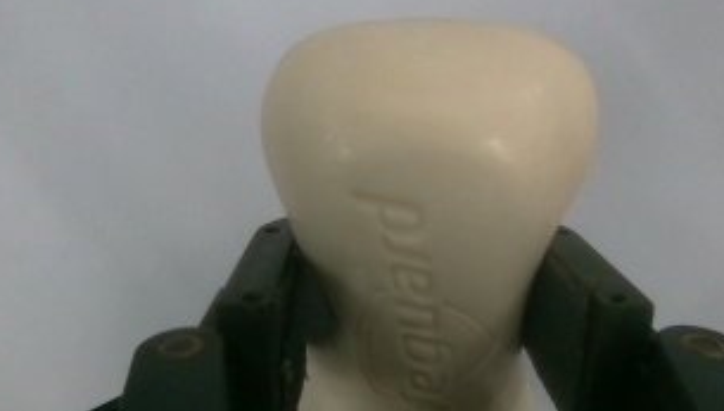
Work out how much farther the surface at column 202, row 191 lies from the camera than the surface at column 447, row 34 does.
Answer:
2.4 in
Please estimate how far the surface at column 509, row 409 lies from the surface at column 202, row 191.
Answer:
3.8 in
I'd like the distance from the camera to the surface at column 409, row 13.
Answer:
5.2 in
